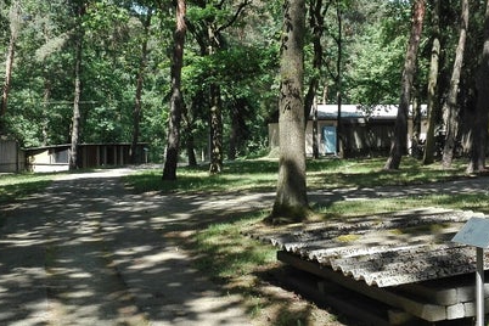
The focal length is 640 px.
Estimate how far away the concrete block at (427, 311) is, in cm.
457.6
